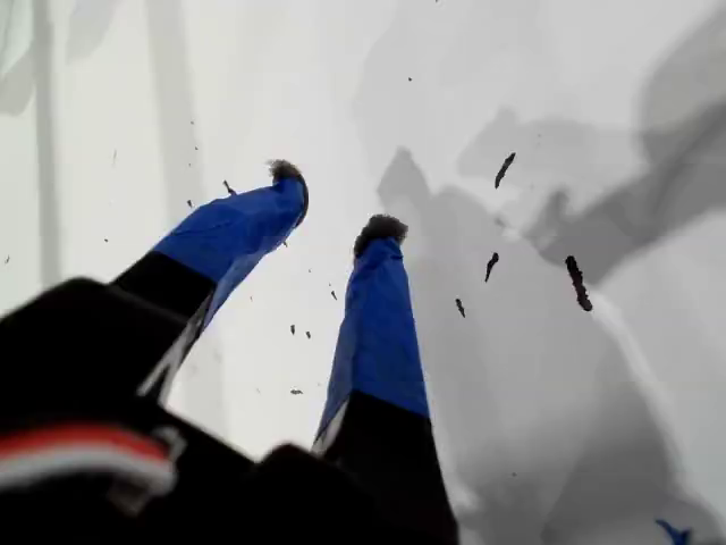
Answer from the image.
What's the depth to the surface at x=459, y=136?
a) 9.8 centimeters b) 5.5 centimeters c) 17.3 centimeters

c) 17.3 centimeters

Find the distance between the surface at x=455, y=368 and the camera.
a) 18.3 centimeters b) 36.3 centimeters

a) 18.3 centimeters

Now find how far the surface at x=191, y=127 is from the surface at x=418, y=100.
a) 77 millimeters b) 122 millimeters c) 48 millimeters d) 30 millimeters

b) 122 millimeters

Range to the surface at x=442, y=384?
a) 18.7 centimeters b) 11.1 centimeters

a) 18.7 centimeters

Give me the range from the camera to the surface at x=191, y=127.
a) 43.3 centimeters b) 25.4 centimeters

b) 25.4 centimeters

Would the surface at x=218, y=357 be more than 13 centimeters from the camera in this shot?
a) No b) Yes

b) Yes

